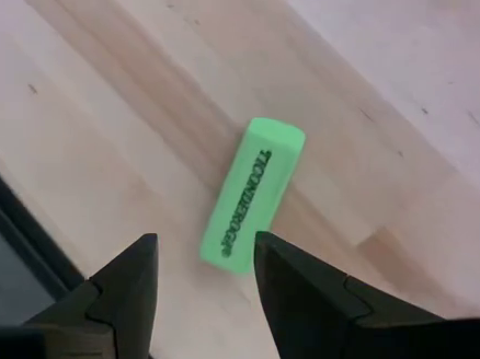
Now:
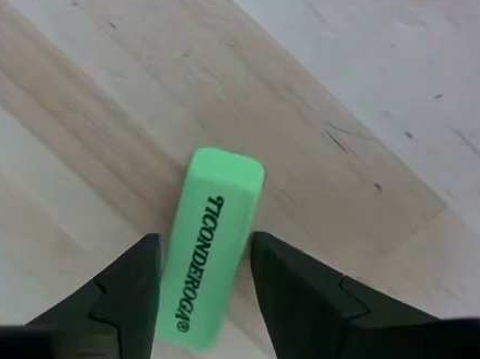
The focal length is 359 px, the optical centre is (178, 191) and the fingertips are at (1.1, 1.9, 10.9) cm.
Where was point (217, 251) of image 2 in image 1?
[261, 193]
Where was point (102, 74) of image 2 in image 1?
[186, 59]
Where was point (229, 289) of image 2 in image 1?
[269, 224]
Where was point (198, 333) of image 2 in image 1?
[238, 259]
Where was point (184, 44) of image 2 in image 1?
[252, 38]
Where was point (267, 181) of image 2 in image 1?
[307, 143]
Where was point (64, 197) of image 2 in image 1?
[143, 150]
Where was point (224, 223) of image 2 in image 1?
[269, 172]
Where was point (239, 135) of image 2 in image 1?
[288, 109]
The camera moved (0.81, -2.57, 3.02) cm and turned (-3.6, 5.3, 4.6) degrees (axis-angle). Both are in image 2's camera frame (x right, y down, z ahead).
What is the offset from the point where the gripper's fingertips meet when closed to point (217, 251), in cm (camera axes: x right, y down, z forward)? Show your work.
Match in image 1: (261, 193)
Lens distortion: small
With the camera's turn undone = (261, 193) rotated by (3.6, -5.3, -4.6) degrees = (226, 165)
Shift in y = 165 - 251 = -86 px
Pixels from centre = 165 - 191 = -26 px
Depth = (focal length × move down - pixels from centre × move ahead) / shift = (359 × (-2.57) - (-26) × 3.02) / (-86) = (-922.63 - (-78.52)) / (-86) = -844.11 / (-86) = 9.8 cm
Right of the camera = (x - centre x) × depth / focal length = (217 - 178) × 9.8 / 359 = 1.1 cm
Down from the camera = (y - centre y) × depth / focal length = (251 - 191) × 9.8 / 359 = 1.6 cm
Offset = (right, down, depth) - fingertips = (1.1, 1.6, 9.8) - (1.1, 1.9, 10.9) = (0.0, -0.3, -1.1) cm
Between the fingers? yes
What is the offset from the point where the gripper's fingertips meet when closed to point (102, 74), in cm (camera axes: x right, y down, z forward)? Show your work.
Match in image 1: (186, 59)
Lens distortion: small
With the camera's turn undone = (186, 59) rotated by (3.6, -5.3, -4.6) degrees = (141, 33)
Shift in y = 33 - 74 = -41 px
Pixels from centre = 33 - 191 = -158 px
Depth = (focal length × move down - pixels from centre × move ahead) / shift = (359 × (-2.57) - (-158) × 3.02) / (-41) = (-922.63 - (-477.16)) / (-41) = -445.47 / (-41) = 10.9 cm
Right of the camera = (x - centre x) × depth / focal length = (102 - 178) × 10.9 / 359 = -2.3 cm
Down from the camera = (y - centre y) × depth / focal length = (74 - 191) × 10.9 / 359 = -3.6 cm
Offset = (right, down, depth) - fingertips = (-2.3, -3.6, 10.9) - (1.1, 1.9, 10.9) = (-3.4, -5.5, 0.0) cm
Between the fingers? no
